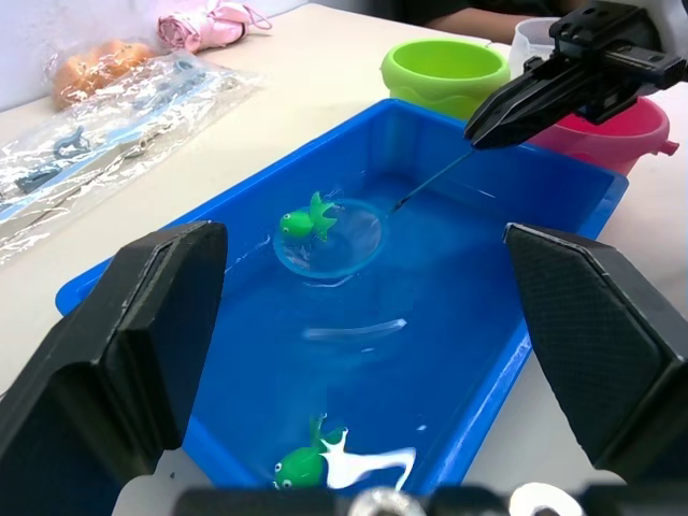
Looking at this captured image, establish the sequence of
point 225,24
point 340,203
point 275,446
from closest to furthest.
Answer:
point 275,446
point 340,203
point 225,24

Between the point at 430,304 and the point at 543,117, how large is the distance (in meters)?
0.126

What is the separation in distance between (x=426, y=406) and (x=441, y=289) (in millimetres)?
84

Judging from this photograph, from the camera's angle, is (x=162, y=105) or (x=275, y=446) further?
(x=162, y=105)

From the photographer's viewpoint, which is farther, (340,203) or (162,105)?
(162,105)

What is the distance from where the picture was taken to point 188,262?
0.071 metres

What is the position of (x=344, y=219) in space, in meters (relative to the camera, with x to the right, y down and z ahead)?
(0.001, -0.027, 0.312)

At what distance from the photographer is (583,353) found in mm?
71

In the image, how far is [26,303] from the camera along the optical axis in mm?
280

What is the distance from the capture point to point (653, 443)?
0.198 ft

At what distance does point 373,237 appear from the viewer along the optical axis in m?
0.305

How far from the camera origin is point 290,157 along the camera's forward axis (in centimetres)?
27.7

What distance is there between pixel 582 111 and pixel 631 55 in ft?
0.126

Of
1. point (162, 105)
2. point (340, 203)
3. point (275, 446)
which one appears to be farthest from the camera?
point (162, 105)

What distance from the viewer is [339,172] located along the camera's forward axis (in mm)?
320

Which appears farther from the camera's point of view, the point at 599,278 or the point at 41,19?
the point at 41,19

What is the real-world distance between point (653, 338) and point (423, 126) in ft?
0.978

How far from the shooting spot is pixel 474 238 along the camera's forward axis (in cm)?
31.4

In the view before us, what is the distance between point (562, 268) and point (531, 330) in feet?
0.063

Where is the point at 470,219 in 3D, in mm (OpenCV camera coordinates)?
(100, -28, 330)

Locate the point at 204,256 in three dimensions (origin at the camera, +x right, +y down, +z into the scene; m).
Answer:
(-0.026, 0.000, 0.080)

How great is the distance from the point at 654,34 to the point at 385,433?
0.245 meters

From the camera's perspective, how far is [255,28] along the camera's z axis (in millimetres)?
712
